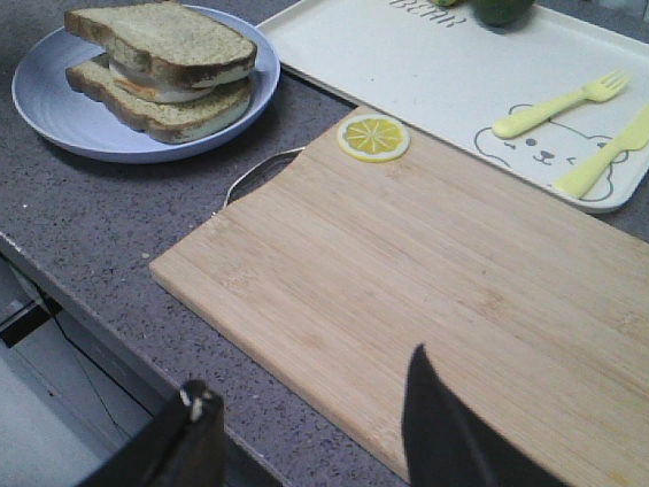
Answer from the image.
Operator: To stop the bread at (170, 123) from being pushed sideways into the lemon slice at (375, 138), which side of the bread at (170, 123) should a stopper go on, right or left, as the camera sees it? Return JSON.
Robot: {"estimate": "right"}
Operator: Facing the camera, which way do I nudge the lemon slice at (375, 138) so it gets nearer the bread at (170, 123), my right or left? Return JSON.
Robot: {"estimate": "right"}
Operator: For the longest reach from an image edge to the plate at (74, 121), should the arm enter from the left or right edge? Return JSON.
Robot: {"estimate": "right"}
